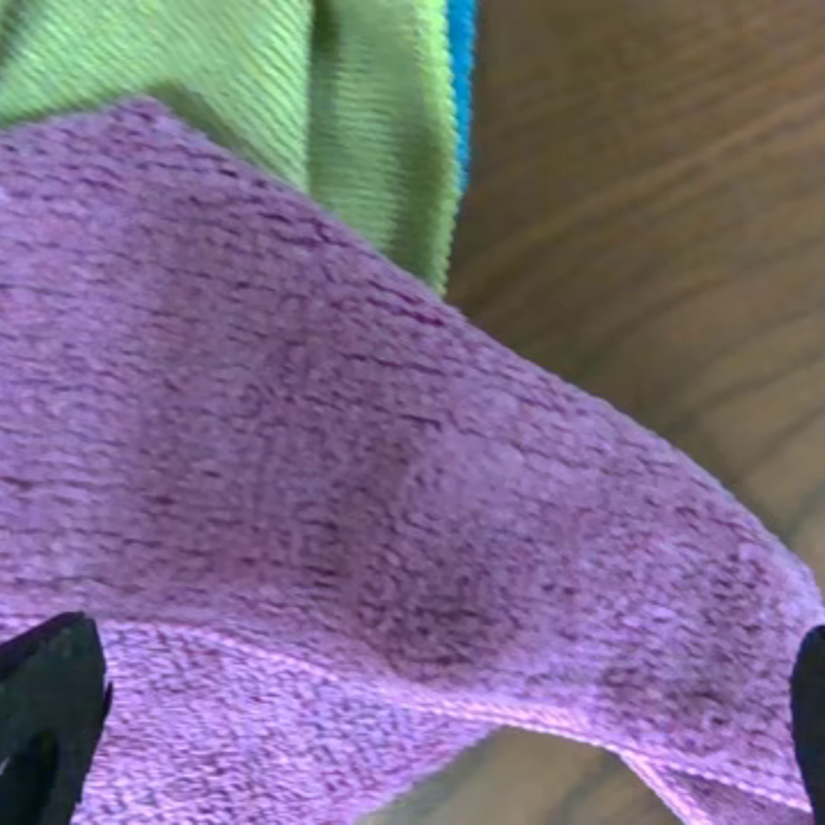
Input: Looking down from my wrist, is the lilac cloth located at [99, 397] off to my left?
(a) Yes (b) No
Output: (a)
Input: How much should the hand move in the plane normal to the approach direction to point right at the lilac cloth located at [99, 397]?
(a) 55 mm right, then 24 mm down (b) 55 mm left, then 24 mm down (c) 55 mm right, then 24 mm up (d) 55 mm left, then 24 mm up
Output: (d)
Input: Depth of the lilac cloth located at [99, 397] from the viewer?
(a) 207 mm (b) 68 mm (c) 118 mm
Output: (c)
